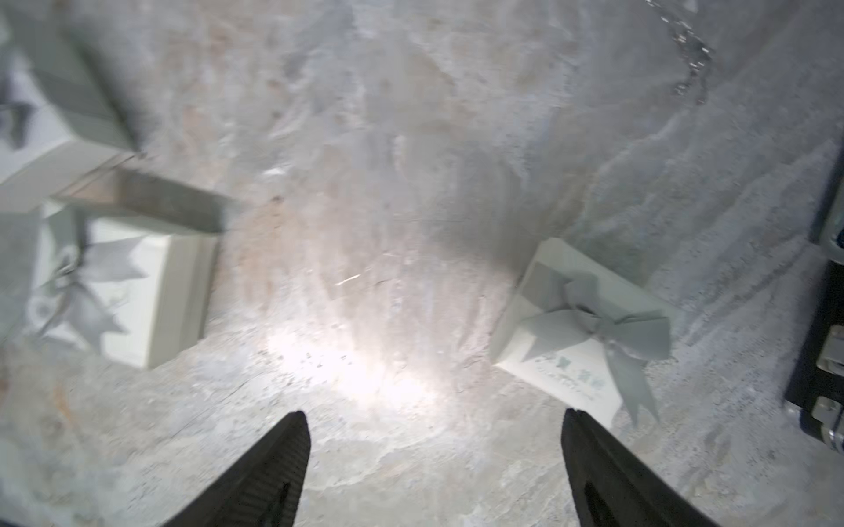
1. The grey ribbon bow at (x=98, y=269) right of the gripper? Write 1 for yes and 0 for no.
0
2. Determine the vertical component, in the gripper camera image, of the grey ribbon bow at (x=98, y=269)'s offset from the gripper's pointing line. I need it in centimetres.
Up 1.3cm.
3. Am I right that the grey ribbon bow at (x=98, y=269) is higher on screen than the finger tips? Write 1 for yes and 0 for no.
1.
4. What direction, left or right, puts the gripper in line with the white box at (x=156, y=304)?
Left.
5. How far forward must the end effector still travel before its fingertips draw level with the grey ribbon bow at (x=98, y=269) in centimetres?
7.6cm.
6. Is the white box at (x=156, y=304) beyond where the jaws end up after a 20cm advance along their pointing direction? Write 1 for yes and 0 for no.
0
